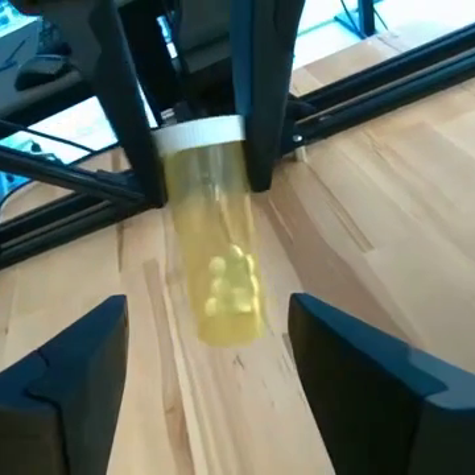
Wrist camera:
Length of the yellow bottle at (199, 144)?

0.061 m.

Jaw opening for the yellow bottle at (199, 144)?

0.022 m.

